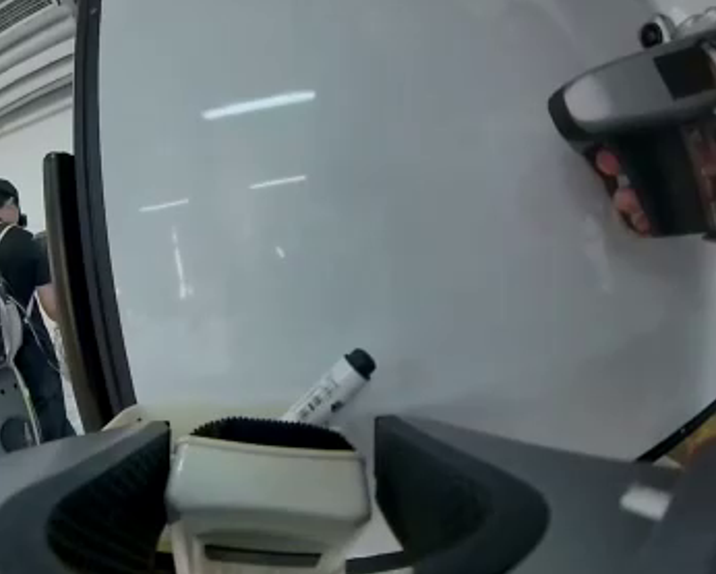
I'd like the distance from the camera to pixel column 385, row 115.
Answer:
It's about 18.9 cm away.
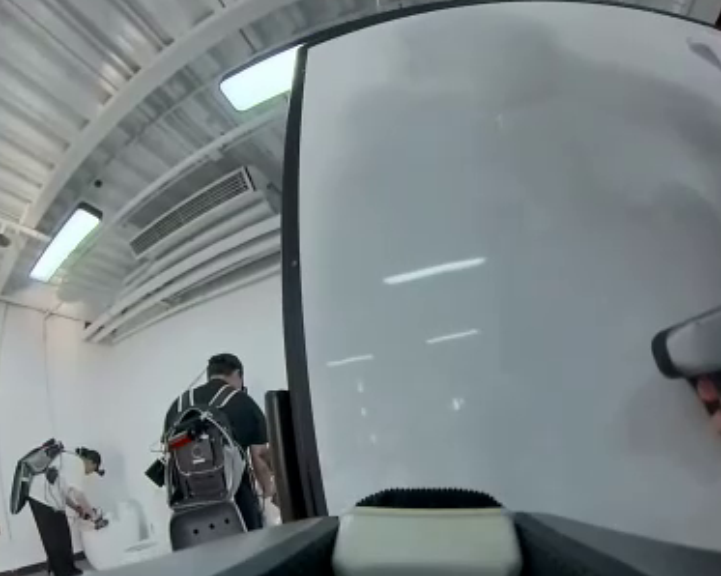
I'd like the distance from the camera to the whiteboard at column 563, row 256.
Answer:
It's about 21.3 cm away.
